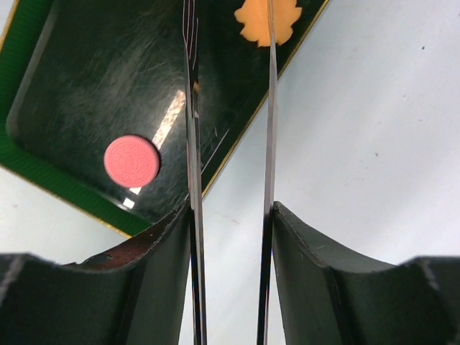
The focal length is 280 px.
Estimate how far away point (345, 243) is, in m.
0.258
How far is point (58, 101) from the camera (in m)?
0.227
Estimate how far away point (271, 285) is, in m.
0.273
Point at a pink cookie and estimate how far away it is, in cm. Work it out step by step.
Position in the image: (131, 157)
Edges: (104, 161), (159, 161)
Apparent span = 159 - 104 = 55 px
Real span ≈ 4.6 cm
Distance from the camera = focal length * real span / apparent span = 280 * 4.6 / 55 = 23.4 cm
